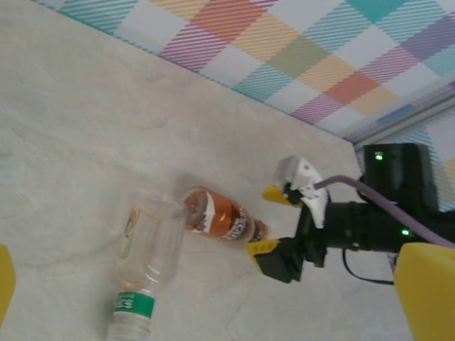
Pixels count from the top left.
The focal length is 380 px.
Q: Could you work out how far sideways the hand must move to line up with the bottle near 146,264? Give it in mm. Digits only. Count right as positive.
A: -57
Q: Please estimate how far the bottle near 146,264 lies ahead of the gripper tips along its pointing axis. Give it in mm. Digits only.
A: 226
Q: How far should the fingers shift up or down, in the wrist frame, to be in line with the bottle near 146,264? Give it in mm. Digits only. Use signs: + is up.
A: -241
